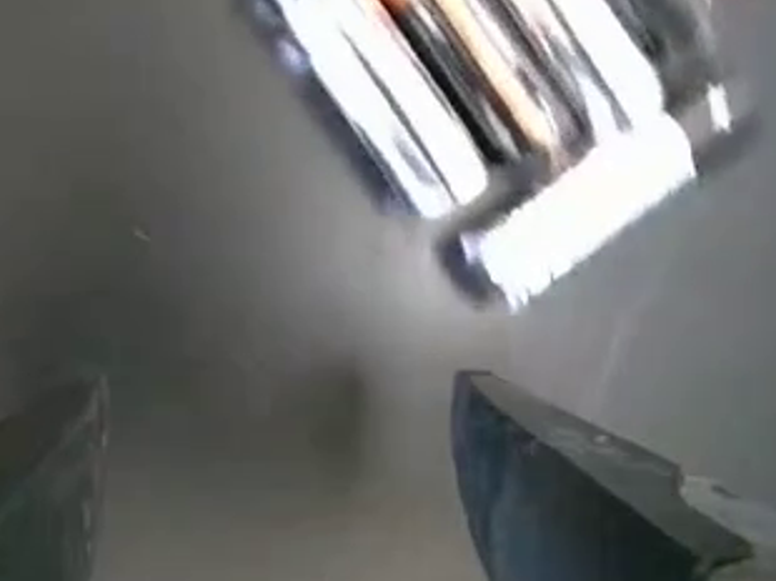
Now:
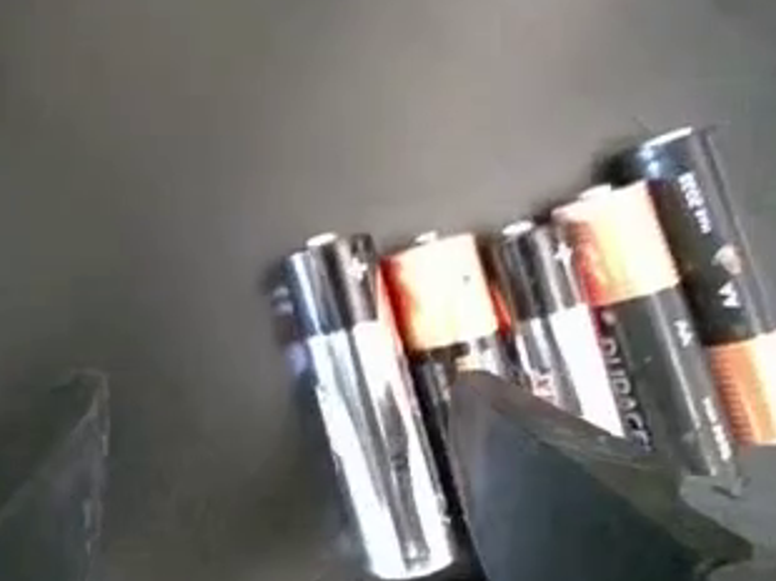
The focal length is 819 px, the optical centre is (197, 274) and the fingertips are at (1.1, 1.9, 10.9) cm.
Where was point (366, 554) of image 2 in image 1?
[411, 205]
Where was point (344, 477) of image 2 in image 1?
[374, 148]
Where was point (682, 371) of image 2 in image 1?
out of view
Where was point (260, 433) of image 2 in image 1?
[298, 172]
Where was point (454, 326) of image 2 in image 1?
out of view
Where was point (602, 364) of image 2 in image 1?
out of view
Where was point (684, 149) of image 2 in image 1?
out of view
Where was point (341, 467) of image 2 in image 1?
[366, 139]
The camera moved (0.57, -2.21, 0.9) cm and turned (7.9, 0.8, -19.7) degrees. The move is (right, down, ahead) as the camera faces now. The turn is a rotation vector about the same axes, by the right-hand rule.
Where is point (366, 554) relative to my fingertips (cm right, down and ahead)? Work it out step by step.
Match in image 1: (411, 205)
Lens distortion: small
Corrected for the turn = (411, 205) rotated by (-7.9, -0.8, 19.7) degrees = (391, 390)
Parallax in y = 390 - 554 = -164 px
Pixels from centre = 390 - 274 = 116 px
Depth = (focal length × move down - pixels from centre × move ahead) / parallax = (819 × (-2.21) - 116 × 0.9) / (-164) = (-1809.99 - 104.4) / (-164) = -1914.39 / (-164) = 11.7 cm
Right of the camera = (x - centre x) × depth / focal length = (366 - 197) × 11.7 / 819 = 2.4 cm
Down from the camera = (y - centre y) × depth / focal length = (554 - 274) × 11.7 / 819 = 4.0 cm
From the fingertips = (right, down, depth) - fingertips = (2.4, 4.0, 11.7) - (1.1, 1.9, 10.9) = (1.3, 2.1, 0.8) cm
Between the fingers? no
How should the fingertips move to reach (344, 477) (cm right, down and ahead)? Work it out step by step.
Match in image 1: (374, 148)
Lens distortion: small
Corrected for the turn = (374, 148) rotated by (-7.9, -0.8, 19.7) degrees = (374, 324)
Parallax in y = 324 - 477 = -153 px
Pixels from centre = 324 - 274 = 50 px
Depth = (focal length × move down - pixels from centre × move ahead) / parallax = (819 × (-2.21) - 50 × 0.9) / (-153) = (-1809.99 - 45) / (-153) = -1854.99 / (-153) = 12.1 cm
Right of the camera = (x - centre x) × depth / focal length = (344 - 197) × 12.1 / 819 = 2.2 cm
Down from the camera = (y - centre y) × depth / focal length = (477 - 274) × 12.1 / 819 = 3.0 cm
From the fingertips = (right, down, depth) - fingertips = (2.2, 3.0, 12.1) - (1.1, 1.9, 10.9) = (1.1, 1.1, 1.2) cm
Between the fingers? maybe
